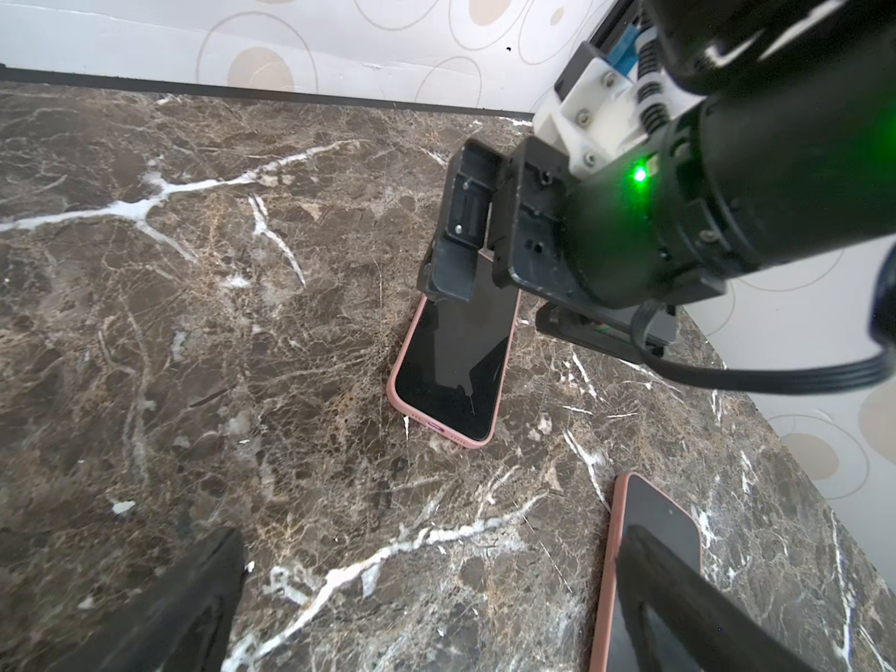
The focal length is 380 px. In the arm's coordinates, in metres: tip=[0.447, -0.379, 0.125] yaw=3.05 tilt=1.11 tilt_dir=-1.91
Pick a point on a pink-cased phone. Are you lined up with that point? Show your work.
Pink-cased phone: at (397, 402)
Spot straight below the gripper: (323, 579)
Gap right in the image ≈ 0.029 m
Gap up in the image ≈ 0.085 m
Image right, in the arm's axes = (cos(yaw), sin(yaw)) = (cos(3.05), sin(3.05)) = (-0.996, 0.091)
Image up, in the arm's axes = (-sin(yaw), cos(yaw)) = (-0.091, -0.996)
Move = gap right * image right + gap up * image up = 0.029 * (-0.996, 0.091) + 0.085 * (-0.091, -0.996) = (-0.037, -0.082) m
Goal = tip + move = (0.447, -0.379) + (-0.037, -0.082) = (0.410, -0.461) m
Distance to move = sqrt((-0.037)^2 + (-0.082)^2) = 0.090 m
Lined up (within 0.02 m)? 0.090 >= 0.02, so no
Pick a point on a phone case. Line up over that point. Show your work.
Phone case: at (606, 603)
Spot straight below the gripper: (323, 579)
Gap right in the image ≈ 0.169 m
Gap up in the image ≈ -0.011 m
Image right, in the arm's axes = (cos(yaw), sin(yaw)) = (cos(3.05), sin(3.05)) = (-0.996, 0.091)
Image up, in the arm's axes = (-sin(yaw), cos(yaw)) = (-0.091, -0.996)
Move = gap right * image right + gap up * image up = 0.169 * (-0.996, 0.091) + (-0.011) * (-0.091, -0.996) = (-0.167, 0.026) m
Goal = tip + move = (0.447, -0.379) + (-0.167, 0.026) = (0.280, -0.353) m
Distance to move = sqrt((-0.167)^2 + 0.026^2) = 0.169 m
Lined up already (within 0.02 m)? 0.169 >= 0.02, so no
